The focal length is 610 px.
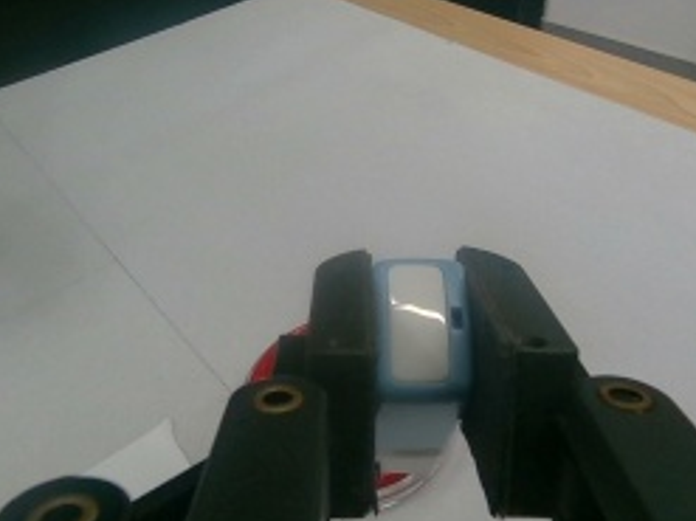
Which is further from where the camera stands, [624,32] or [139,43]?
[624,32]

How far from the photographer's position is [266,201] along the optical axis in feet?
1.107

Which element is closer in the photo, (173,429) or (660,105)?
(173,429)

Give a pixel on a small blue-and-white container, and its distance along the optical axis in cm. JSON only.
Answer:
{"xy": [415, 322], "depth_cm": 8.9}

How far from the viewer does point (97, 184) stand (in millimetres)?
361

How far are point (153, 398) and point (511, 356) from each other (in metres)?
0.206

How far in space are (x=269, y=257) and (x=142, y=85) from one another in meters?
0.218

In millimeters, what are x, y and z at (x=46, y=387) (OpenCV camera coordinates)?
(-126, 53, 256)

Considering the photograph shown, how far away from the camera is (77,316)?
285 millimetres

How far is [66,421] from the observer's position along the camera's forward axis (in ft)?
0.797

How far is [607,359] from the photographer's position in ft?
0.795

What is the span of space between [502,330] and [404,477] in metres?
0.139

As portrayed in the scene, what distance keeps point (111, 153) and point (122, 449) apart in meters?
0.214

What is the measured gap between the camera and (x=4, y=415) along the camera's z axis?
0.813 feet

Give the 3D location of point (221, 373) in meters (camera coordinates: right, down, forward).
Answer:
(-0.052, 0.047, 0.254)

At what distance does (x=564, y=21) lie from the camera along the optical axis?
5.474ft

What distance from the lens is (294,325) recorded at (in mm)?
270
